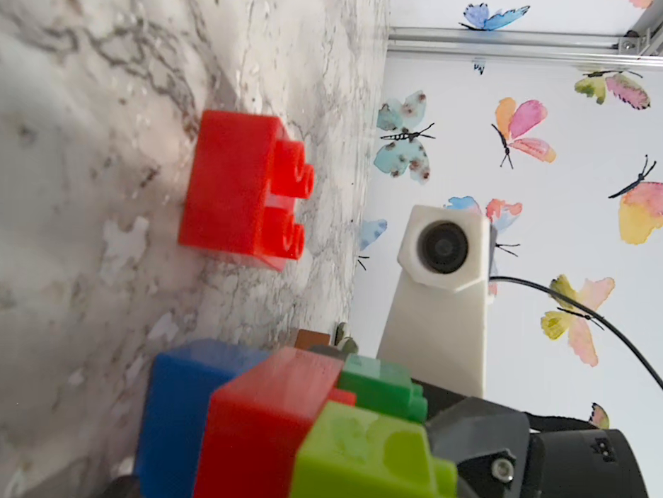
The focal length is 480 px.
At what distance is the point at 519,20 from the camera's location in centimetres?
74.2

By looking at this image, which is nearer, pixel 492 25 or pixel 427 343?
pixel 427 343

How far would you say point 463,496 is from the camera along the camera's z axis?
0.104 meters

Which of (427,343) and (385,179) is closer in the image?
(427,343)

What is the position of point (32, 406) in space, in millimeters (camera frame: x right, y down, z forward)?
(-45, 22, 68)

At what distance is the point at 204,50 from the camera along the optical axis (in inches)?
4.24

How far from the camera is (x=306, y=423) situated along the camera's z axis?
8.4 centimetres

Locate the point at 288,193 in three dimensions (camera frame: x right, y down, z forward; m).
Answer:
(-0.011, -0.013, 0.118)

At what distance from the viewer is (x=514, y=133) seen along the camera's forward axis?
776 millimetres

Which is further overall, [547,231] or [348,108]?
[547,231]

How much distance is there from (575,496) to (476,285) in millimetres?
102

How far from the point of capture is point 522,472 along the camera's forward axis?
0.584ft

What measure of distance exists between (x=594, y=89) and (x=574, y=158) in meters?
0.107

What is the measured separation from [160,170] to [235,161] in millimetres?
19

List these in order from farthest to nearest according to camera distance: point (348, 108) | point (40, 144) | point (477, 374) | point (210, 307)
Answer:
point (348, 108) → point (477, 374) → point (210, 307) → point (40, 144)

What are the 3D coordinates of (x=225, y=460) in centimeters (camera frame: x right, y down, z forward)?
(-1.9, 3.4, 8.3)

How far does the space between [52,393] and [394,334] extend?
15.7 centimetres

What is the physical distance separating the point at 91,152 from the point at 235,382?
49 mm

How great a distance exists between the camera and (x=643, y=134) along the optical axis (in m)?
0.749

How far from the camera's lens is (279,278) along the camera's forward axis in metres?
0.221

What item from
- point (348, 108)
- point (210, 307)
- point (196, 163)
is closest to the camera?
point (196, 163)

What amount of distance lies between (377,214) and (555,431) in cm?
56.0

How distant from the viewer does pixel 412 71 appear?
0.802 metres
